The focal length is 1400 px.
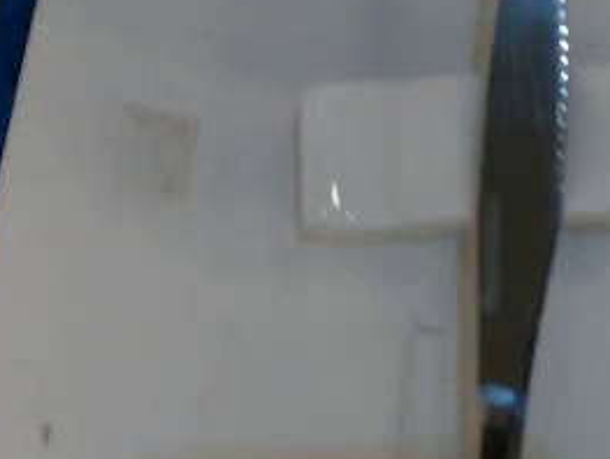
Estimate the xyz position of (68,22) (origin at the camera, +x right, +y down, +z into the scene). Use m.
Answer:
(-0.055, -0.048, 0.335)

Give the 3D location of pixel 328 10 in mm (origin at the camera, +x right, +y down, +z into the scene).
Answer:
(5, -49, 321)

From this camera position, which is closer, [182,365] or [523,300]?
[523,300]

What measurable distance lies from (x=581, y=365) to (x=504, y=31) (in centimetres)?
7.2

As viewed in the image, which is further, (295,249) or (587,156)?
(295,249)

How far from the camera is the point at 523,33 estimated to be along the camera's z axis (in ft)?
0.95

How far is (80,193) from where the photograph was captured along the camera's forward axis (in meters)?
0.33

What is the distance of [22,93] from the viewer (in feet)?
1.10

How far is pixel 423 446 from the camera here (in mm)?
303

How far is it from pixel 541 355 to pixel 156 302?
88 millimetres

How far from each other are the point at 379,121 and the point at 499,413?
6.7cm

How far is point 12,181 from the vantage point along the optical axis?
1.094 feet

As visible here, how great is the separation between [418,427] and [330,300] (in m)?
0.04

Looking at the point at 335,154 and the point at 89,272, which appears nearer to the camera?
the point at 335,154

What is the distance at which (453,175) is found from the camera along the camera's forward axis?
0.29 m

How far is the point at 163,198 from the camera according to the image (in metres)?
0.32

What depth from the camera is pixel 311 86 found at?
319 mm

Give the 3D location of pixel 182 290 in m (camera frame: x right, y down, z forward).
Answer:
(-0.028, 0.014, 0.320)

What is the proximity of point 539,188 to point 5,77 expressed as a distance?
1.140 feet

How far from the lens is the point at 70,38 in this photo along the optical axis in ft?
1.10
